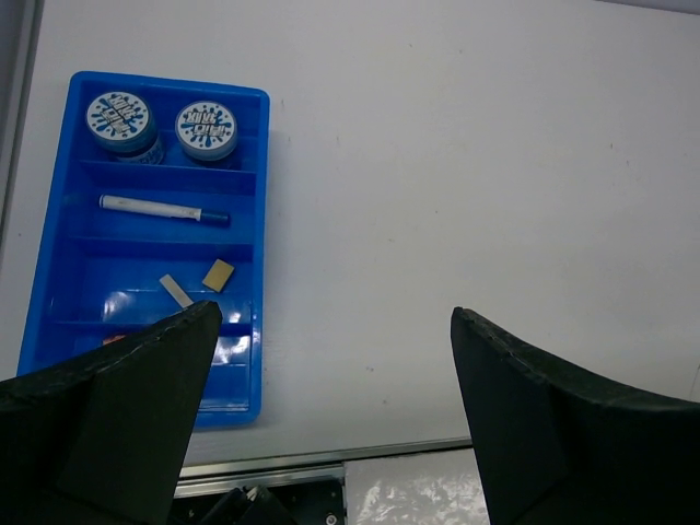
- distance from camera to the tan block at (220, 275)?
[a] 6.5 centimeters
[b] 24.2 centimeters
[c] 12.5 centimeters
[d] 46.9 centimeters
- d
- what is distance between the grey block at (176, 289) and the pen at (165, 209)
[a] 5.3 centimeters
[b] 9.3 centimeters
- b
- From the camera's point of view, is the pen at (165, 209) more than 60 centimeters away?
[a] No
[b] Yes
- a
- Say the depth of the spot at pixel (41, 113).
[a] 97.6 centimeters
[b] 25.3 centimeters
[c] 49.6 centimeters
- c
- Say whether the spot at pixel (171, 393) sits closer to the lens than the grey block at (176, 289) does.
[a] No
[b] Yes
- b
- I'd like to know which is nearer the camera: the spot at pixel (544, 119) or the spot at pixel (206, 162).
[a] the spot at pixel (544, 119)
[b] the spot at pixel (206, 162)
- b
- The tubs at (123, 123) vs the spot at pixel (330, 208), which is nearer the lens?
[a] the spot at pixel (330, 208)
[b] the tubs at (123, 123)
- b
